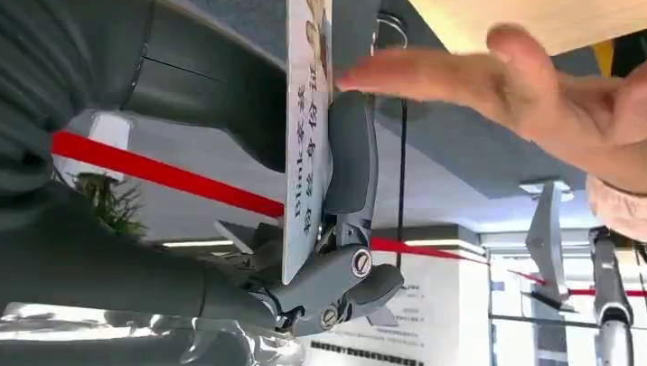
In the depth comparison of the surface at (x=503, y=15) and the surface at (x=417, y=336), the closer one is the surface at (x=503, y=15).
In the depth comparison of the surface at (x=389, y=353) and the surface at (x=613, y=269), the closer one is the surface at (x=613, y=269).
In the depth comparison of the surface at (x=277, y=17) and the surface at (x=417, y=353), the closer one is the surface at (x=277, y=17).
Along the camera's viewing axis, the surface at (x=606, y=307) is 137 centimetres out.
